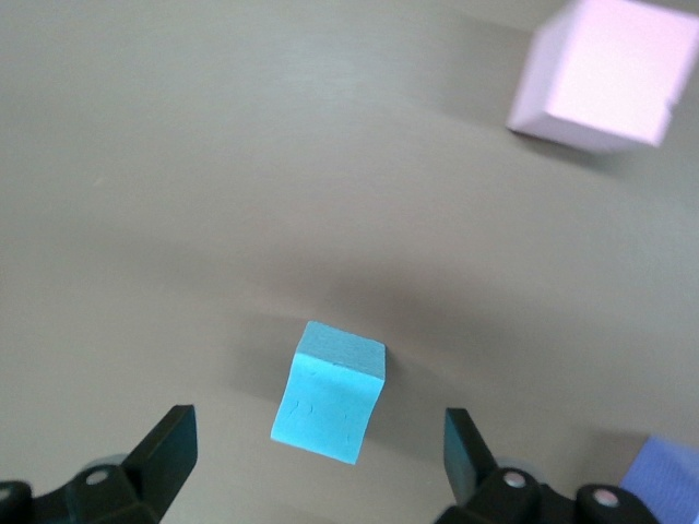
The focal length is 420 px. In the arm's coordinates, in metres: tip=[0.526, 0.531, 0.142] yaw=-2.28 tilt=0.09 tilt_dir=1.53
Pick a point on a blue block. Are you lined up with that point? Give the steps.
Blue block: pixel (339, 366)
Spot straight below the gripper: (350, 309)
Gap right in the picture ≈ -0.004 m
Gap up in the picture ≈ -0.020 m
Picture right, in the arm's axes = (cos(yaw), sin(yaw)) = (cos(-2.28), sin(-2.28)) = (-0.651, -0.759)
Picture up, in the arm's axes = (-sin(yaw), cos(yaw)) = (0.759, -0.651)
Move = gap right * picture right + gap up * picture up = -0.004 * (-0.651, -0.759) + (-0.020) * (0.759, -0.651) = (-0.013, 0.016) m
Target = tip + move = (0.526, 0.531) + (-0.013, 0.016) = (0.513, 0.547) m
Length of the move = sqrt((-0.013)^2 + 0.016^2) = 0.021 m
Lined up (within 0.02 m)? 0.021 >= 0.02, so no
